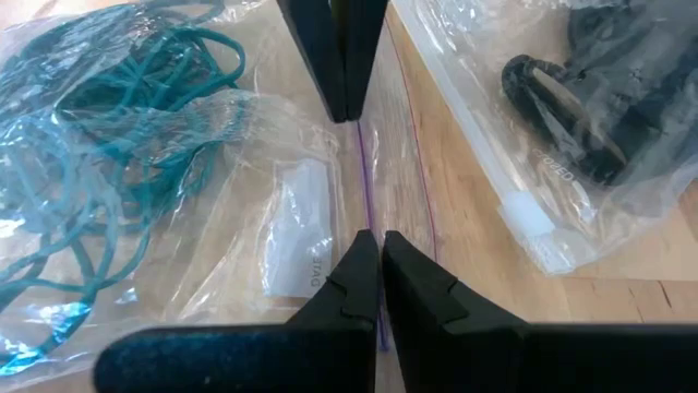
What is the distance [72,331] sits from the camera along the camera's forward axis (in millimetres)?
107

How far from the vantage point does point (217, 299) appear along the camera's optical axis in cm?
11.4

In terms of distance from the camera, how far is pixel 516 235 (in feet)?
0.39

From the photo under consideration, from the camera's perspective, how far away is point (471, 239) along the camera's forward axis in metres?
0.12

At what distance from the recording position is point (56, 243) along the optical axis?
11.5 cm

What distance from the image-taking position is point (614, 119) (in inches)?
4.74

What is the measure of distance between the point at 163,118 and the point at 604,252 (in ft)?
0.53

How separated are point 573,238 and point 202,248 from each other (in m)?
0.12

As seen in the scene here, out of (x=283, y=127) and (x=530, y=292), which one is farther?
(x=283, y=127)

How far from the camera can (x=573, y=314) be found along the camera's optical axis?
4.30 inches

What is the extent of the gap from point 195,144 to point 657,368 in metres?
0.13

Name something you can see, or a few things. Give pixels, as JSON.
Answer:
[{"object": "teal bands", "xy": [98, 142]}]

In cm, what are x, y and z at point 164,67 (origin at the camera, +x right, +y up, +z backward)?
(-7.3, 5.1, -14.0)

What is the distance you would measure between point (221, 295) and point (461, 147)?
0.10m

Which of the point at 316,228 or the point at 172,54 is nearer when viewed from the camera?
the point at 316,228

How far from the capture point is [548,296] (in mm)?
112

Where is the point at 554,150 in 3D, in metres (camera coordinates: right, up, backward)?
(0.076, 0.017, -0.129)
